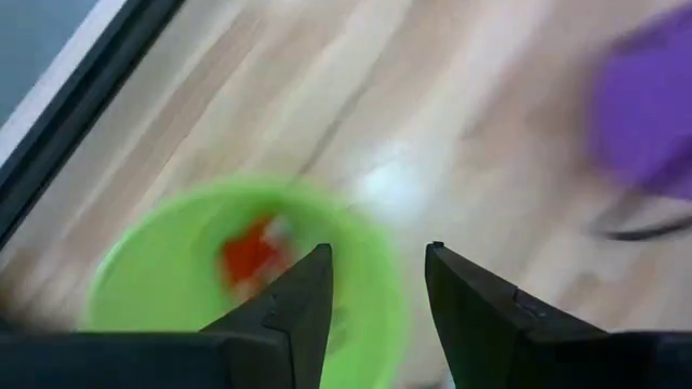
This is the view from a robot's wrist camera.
**How much approach distance remains between the fingertips and the green bucket at pixel (159,290)? Tell me briefly.**
5.7 cm forward.

**How far must the arm move sideways so the gripper is aligned with the green bucket at pixel (159,290)? Reply in plain English.**
For the green bucket at pixel (159,290): 10.9 cm to the left.

**you need to point at the green bucket at pixel (159,290) - up or down in your camera picture? Answer in a sentence.**
Shift down, then it points at the green bucket at pixel (159,290).

